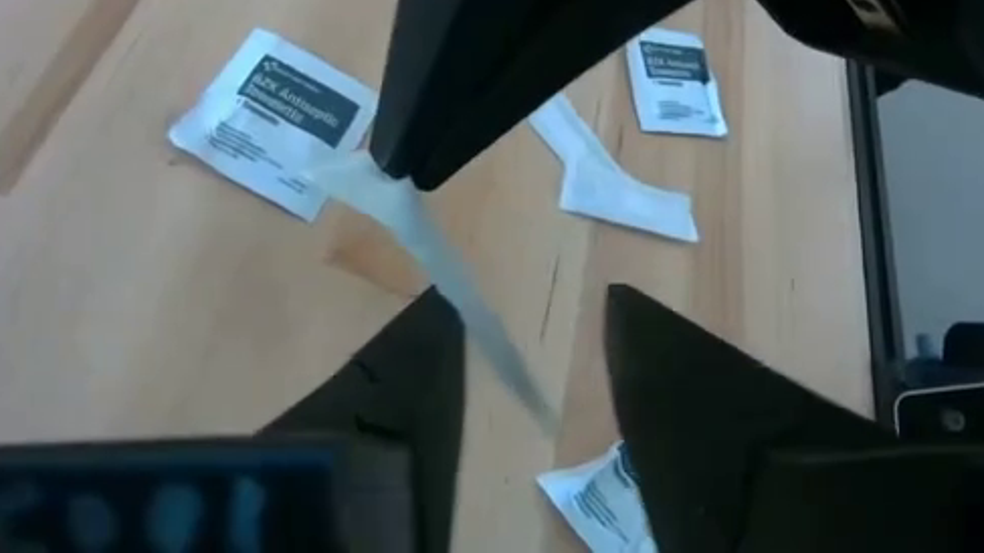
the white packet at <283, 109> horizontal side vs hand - Left.
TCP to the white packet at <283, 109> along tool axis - 0.121 meters.
